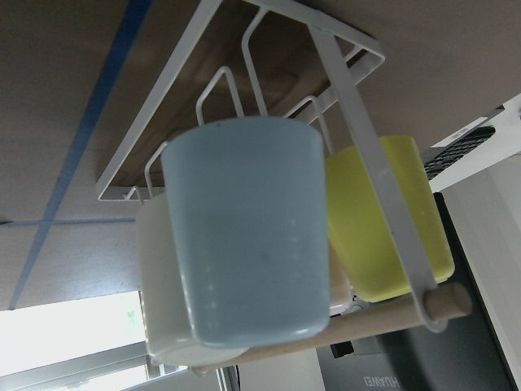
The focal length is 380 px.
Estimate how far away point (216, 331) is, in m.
0.143
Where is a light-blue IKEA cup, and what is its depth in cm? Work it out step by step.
Position in the image: (245, 182)
Edge pixels: (238, 118), (261, 345)
Size in pixels = √((261 − 238)² + (345 − 118)²) = 228 px
Physical size ≈ 8.7 cm
Distance = focal length × physical size ÷ size in pixels = 380 × 8.7 ÷ 228 = 14.5 cm
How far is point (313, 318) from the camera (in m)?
0.146
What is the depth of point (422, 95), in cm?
34.7
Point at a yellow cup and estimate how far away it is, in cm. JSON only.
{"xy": [361, 239], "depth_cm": 21.3}
